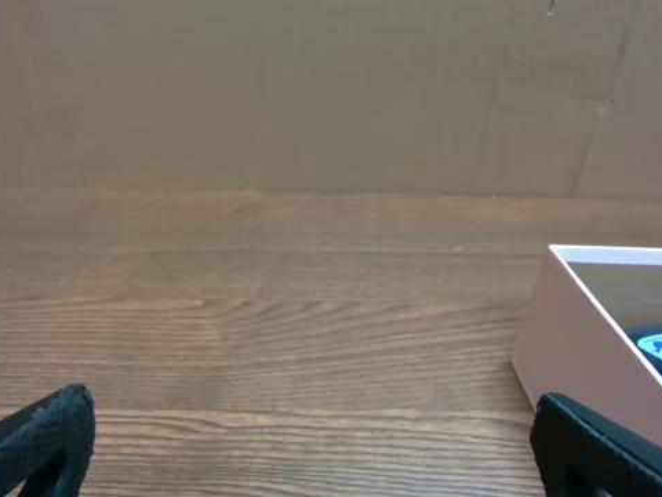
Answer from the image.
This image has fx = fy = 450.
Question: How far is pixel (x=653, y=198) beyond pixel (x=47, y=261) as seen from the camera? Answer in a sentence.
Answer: Pixel (x=653, y=198) is farther by 204mm.

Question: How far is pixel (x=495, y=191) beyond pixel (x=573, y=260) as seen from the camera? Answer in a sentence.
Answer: Pixel (x=495, y=191) is farther by 332mm.

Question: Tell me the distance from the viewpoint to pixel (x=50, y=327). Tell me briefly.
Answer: Around 359mm.

